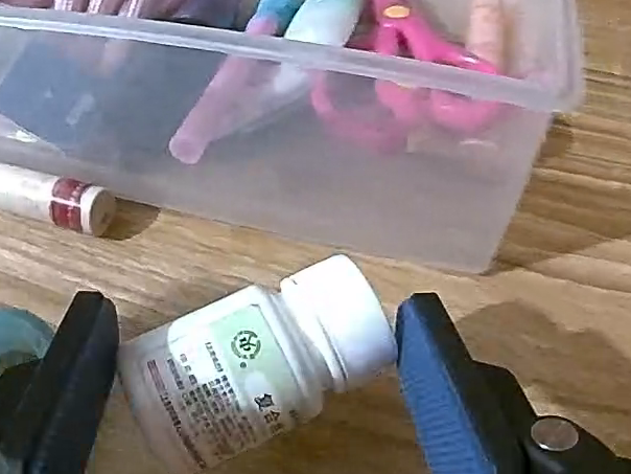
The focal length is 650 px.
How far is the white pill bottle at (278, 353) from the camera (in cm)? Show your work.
Actual size ~ 4.8 cm
Opposite edges: (137, 420), (381, 305)
Apparent size = sqrt((381 - 137)**2 + (420 - 305)**2) = 270 px
Depth = focal length * actual size / apparent size = 650 * 4.8 / 270 = 11.6 cm
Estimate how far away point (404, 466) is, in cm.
13.9
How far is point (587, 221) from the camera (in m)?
0.180
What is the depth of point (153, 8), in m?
0.237
